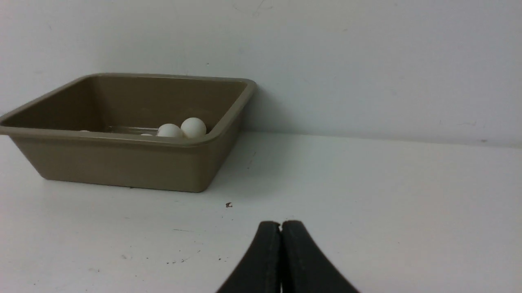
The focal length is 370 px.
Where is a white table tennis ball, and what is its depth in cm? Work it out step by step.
Pixel: (193, 126)
Edge pixels: (180, 127), (206, 127)
Size in pixels = 206 - 180 = 26 px
True size ≈ 3.9 cm
Depth = focal length * true size / size in pixels = 370 * 3.9 / 26 = 55.5 cm
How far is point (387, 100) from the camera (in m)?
0.570
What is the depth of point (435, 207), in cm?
44.3
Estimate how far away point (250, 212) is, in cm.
44.6
